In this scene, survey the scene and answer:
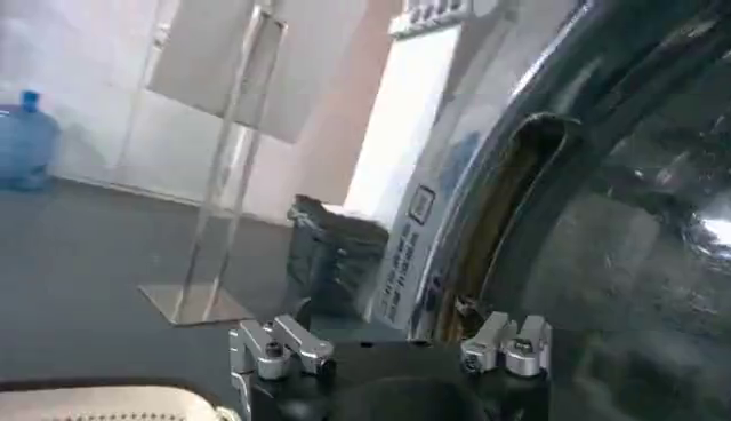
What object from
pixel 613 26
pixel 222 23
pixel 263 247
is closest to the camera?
pixel 613 26

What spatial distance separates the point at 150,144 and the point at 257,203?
914 mm

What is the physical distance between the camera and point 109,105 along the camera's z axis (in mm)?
2695

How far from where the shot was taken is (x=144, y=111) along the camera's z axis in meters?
2.820

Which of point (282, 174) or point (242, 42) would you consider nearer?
point (242, 42)

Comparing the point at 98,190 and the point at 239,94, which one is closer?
the point at 239,94

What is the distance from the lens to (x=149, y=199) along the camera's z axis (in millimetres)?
2868

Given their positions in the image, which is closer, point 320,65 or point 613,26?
point 613,26

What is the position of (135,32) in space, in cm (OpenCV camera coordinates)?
(-166.6, -131.1, 265.5)

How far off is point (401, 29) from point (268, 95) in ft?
3.290

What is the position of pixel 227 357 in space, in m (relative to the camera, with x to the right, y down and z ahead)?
(-0.407, 0.398, 1.078)

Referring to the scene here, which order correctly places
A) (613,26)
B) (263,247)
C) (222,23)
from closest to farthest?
(613,26) < (222,23) < (263,247)

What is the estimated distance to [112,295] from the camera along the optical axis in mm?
1229

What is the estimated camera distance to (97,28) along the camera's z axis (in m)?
2.552

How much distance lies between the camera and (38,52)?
7.975ft

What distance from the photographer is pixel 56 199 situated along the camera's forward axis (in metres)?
2.110

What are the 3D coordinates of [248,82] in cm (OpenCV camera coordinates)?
(-42.8, -47.4, 132.6)

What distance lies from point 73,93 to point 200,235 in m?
2.144

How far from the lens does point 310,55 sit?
1.443m

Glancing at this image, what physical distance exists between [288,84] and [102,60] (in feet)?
6.669

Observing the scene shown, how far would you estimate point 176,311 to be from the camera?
123.2 centimetres

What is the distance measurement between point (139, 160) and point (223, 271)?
202.9cm

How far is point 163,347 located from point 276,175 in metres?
2.319
